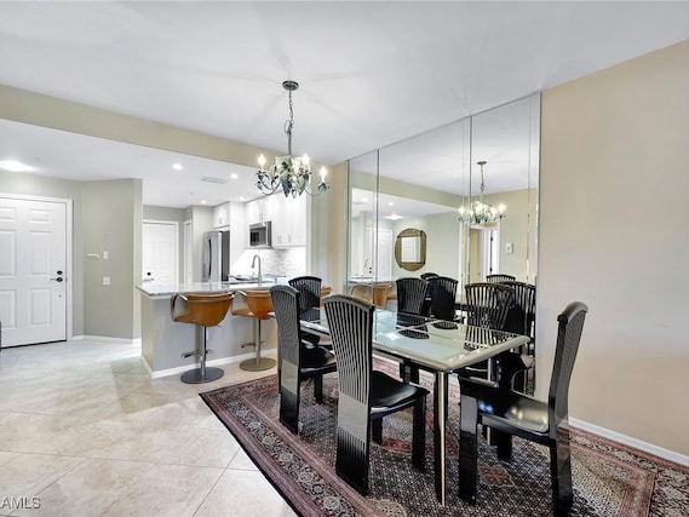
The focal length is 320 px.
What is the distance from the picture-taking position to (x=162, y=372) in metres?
3.41

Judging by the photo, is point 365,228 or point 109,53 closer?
point 109,53

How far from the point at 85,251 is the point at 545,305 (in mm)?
6079

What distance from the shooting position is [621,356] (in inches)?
90.4

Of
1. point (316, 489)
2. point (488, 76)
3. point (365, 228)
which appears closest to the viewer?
point (316, 489)

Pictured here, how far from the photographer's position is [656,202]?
7.08ft

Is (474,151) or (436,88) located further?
(474,151)

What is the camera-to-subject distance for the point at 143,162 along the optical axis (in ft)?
12.9

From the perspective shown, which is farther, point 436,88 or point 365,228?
point 365,228

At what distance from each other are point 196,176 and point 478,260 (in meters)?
3.86

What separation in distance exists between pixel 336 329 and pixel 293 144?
2875 mm

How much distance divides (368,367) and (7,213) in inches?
219

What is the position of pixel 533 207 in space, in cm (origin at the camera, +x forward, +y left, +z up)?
(279, -162, 44)

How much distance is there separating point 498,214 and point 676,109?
52.8 inches

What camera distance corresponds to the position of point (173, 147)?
11.4ft

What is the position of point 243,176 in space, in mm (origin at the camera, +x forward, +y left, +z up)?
(4555, 1417, 1160)

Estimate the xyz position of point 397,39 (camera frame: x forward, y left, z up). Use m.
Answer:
(2.06, -0.34, 1.39)

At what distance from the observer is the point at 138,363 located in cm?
383

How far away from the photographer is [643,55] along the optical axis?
2190 mm

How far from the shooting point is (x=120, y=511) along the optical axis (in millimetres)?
1625

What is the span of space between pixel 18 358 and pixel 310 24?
5016 mm

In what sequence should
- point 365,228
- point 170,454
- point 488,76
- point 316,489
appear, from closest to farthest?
1. point 316,489
2. point 170,454
3. point 488,76
4. point 365,228

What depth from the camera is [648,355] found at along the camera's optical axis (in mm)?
2190
